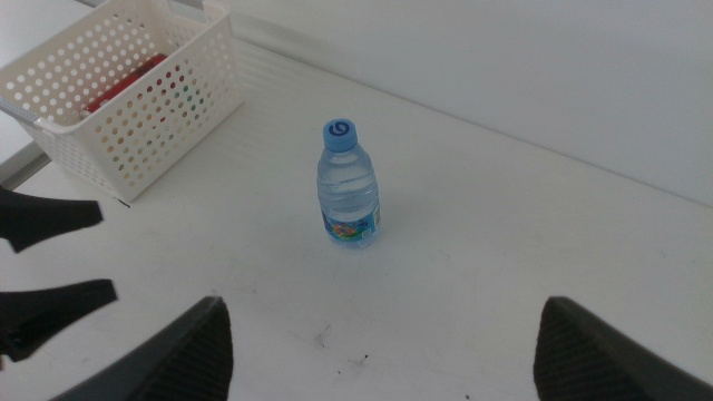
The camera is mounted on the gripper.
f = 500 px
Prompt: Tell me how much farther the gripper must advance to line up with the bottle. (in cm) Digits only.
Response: 37.8

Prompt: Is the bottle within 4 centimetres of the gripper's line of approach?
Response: no

